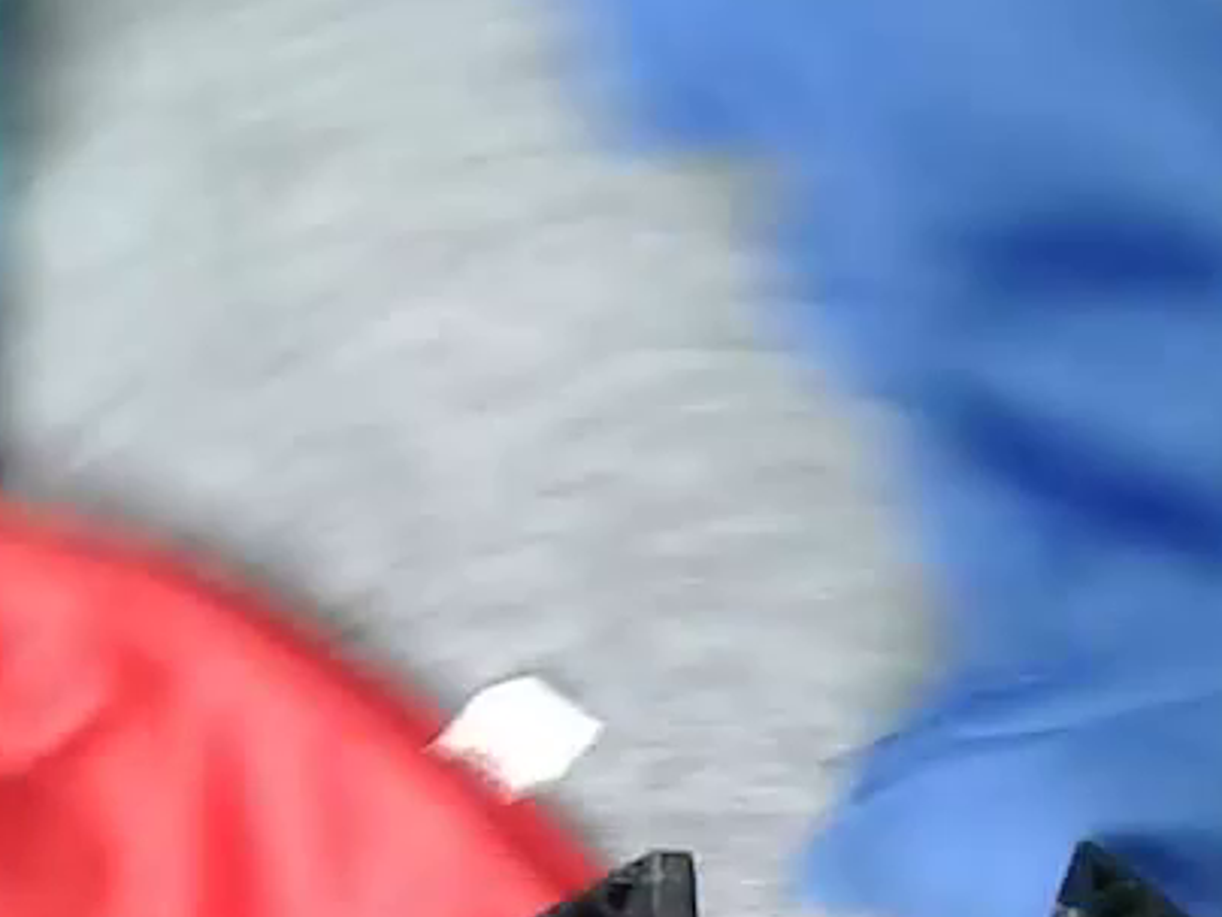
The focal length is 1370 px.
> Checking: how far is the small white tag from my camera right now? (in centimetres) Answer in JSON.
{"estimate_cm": 22.1}
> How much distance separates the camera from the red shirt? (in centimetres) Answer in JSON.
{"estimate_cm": 23.0}
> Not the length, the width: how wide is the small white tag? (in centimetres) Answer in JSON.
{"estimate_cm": 2.0}
